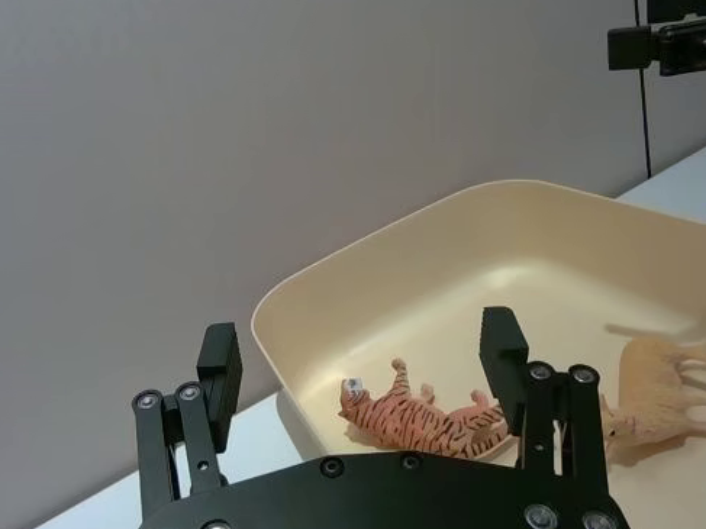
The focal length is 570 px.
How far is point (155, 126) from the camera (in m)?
0.34
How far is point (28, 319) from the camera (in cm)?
33.9
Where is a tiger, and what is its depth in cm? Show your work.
Location: (406, 422)
Opposite edges: (341, 383), (496, 445)
Span in pixels = sqrt((496 - 341)**2 + (445 - 383)**2) = 167 px
Actual span ~ 9.6 cm
Depth = focal length * actual span / span in pixels = 570 * 9.6 / 167 = 32.8 cm
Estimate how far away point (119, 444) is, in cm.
38.6
